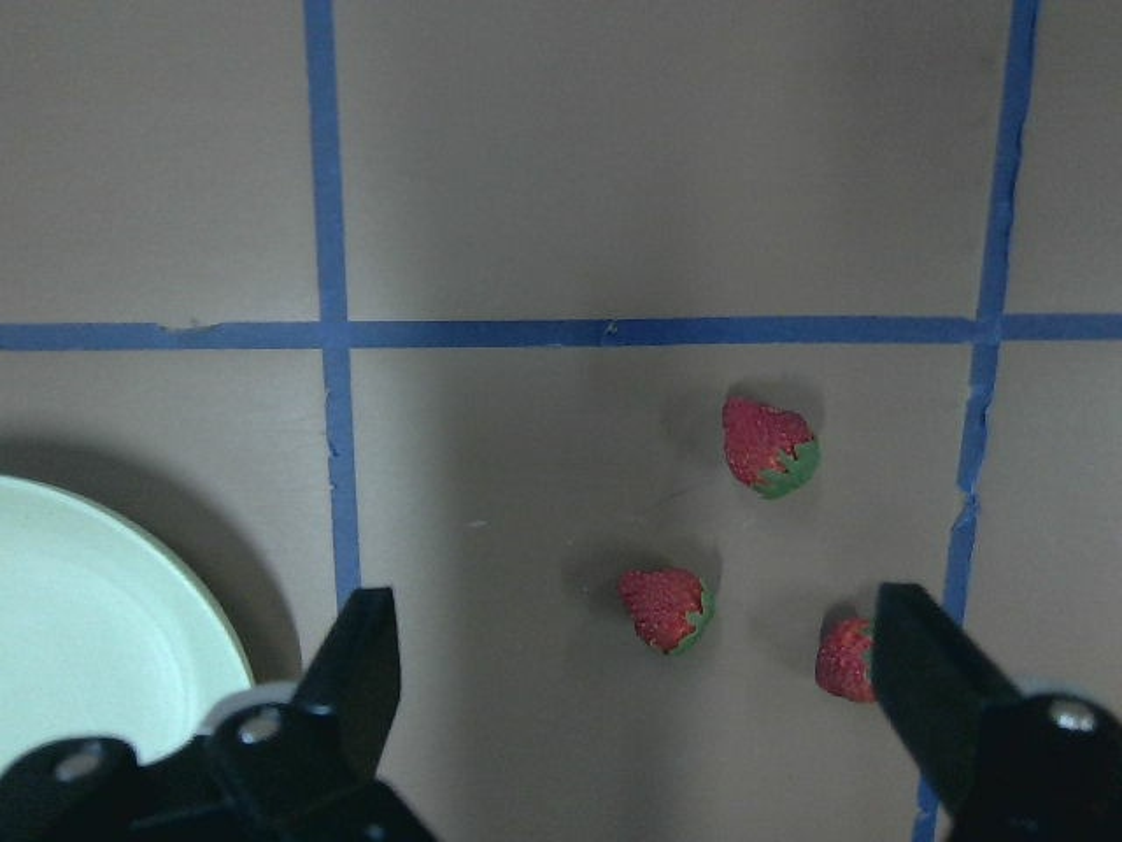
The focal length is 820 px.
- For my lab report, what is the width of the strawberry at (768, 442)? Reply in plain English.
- Measured across, the strawberry at (768, 442) comes to 3.2 centimetres.
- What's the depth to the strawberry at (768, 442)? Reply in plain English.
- The camera sees the strawberry at (768, 442) at a depth of 28.0 centimetres.
